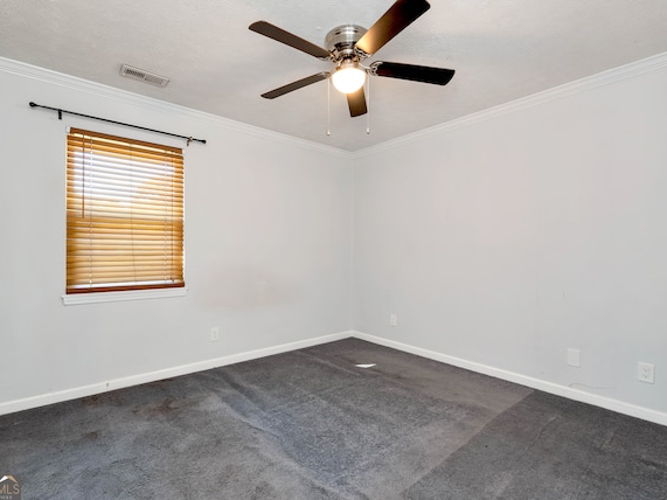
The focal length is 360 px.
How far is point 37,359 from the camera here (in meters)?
2.59

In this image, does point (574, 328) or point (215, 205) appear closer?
point (574, 328)

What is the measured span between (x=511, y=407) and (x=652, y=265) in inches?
54.6

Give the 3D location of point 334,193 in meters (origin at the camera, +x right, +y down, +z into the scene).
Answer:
(0.01, -0.72, 4.66)

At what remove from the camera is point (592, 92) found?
9.30ft

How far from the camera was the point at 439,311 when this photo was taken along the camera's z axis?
387cm

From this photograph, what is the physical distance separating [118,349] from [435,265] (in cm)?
309

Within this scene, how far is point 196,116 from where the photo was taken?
3401mm

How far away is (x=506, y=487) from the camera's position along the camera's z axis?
1.85m

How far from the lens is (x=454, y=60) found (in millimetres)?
2506

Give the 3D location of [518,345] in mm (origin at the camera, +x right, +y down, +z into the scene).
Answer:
(1619, 838, 3274)

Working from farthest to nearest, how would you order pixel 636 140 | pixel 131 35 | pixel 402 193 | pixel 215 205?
pixel 402 193 → pixel 215 205 → pixel 636 140 → pixel 131 35

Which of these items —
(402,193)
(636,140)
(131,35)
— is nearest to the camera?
(131,35)

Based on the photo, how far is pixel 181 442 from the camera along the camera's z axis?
2.19 metres

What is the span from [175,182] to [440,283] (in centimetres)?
281

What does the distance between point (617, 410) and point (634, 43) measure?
249 centimetres

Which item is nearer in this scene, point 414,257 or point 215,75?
point 215,75

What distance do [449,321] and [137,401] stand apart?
9.56 feet

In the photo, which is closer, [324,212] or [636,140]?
[636,140]

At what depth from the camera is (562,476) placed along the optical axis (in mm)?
1957

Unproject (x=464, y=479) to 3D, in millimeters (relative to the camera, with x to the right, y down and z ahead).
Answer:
(670, 1182, 1903)

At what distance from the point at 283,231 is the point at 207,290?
1092 mm

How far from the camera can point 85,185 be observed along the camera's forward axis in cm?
281
